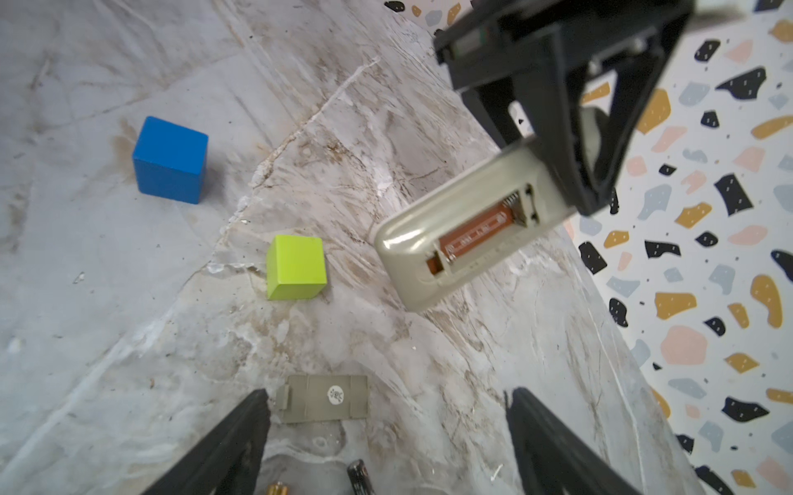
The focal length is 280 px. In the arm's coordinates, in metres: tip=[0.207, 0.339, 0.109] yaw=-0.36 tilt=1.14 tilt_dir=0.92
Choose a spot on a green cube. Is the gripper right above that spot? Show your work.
Green cube: pixel (295, 265)
Spot straight below the gripper: (300, 419)
Offset right in the picture ≈ -0.025 m
Offset up in the picture ≈ 0.073 m
Picture right, in the arm's axes = (cos(yaw), sin(yaw)) = (cos(-0.36), sin(-0.36)) = (0.936, -0.352)
Picture up, in the arm's axes = (-sin(yaw), cos(yaw)) = (0.352, 0.936)
Move = offset right × picture right + offset up × picture up = -0.025 × (0.936, -0.352) + 0.073 × (0.352, 0.936) = (0.002, 0.077) m
Target = tip + move = (0.207, 0.339) + (0.002, 0.077) = (0.209, 0.416) m
Length of the move = √(0.002² + 0.077²) = 0.077 m
Lined up (within 0.02 m)? 0.077 ≥ 0.02, so no
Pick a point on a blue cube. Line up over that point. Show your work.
Blue cube: pixel (169, 158)
Spot straight below the gripper: (300, 419)
Offset right in the picture ≈ -0.102 m
Offset up in the picture ≈ 0.111 m
Picture right, in the arm's axes = (cos(yaw), sin(yaw)) = (cos(-0.36), sin(-0.36)) = (0.936, -0.352)
Picture up, in the arm's axes = (-sin(yaw), cos(yaw)) = (0.352, 0.936)
Move = offset right × picture right + offset up × picture up = -0.102 × (0.936, -0.352) + 0.111 × (0.352, 0.936) = (-0.056, 0.140) m
Target = tip + move = (0.207, 0.339) + (-0.056, 0.140) = (0.151, 0.479) m
Length of the move = √((-0.056)² + 0.140²) = 0.151 m
Lined up already (within 0.02 m)? 0.151 ≥ 0.02, so no
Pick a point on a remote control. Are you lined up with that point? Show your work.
Remote control: pixel (428, 257)
Spot straight below the gripper: (300, 419)
Offset right in the picture ≈ 0.019 m
Offset up in the picture ≈ 0.056 m
Picture right, in the arm's axes = (cos(yaw), sin(yaw)) = (cos(-0.36), sin(-0.36)) = (0.936, -0.352)
Picture up, in the arm's axes = (-sin(yaw), cos(yaw)) = (0.352, 0.936)
Move = offset right × picture right + offset up × picture up = 0.019 × (0.936, -0.352) + 0.056 × (0.352, 0.936) = (0.037, 0.046) m
Target = tip + move = (0.207, 0.339) + (0.037, 0.046) = (0.244, 0.385) m
Length of the move = √(0.037² + 0.046²) = 0.059 m
Lined up (within 0.02 m)? 0.059 ≥ 0.02, so no
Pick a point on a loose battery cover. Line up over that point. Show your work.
Loose battery cover: pixel (326, 396)
Spot straight below the gripper: (300, 419)
Offset right in the picture ≈ 0.015 m
Offset up in the picture ≈ 0.012 m
Picture right, in the arm's axes = (cos(yaw), sin(yaw)) = (cos(-0.36), sin(-0.36)) = (0.936, -0.352)
Picture up, in the arm's axes = (-sin(yaw), cos(yaw)) = (0.352, 0.936)
Move = offset right × picture right + offset up × picture up = 0.015 × (0.936, -0.352) + 0.012 × (0.352, 0.936) = (0.018, 0.006) m
Target = tip + move = (0.207, 0.339) + (0.018, 0.006) = (0.225, 0.345) m
Length of the move = √(0.018² + 0.006²) = 0.019 m
Lined up already (within 0.02 m)? 0.019 < 0.02, so yes
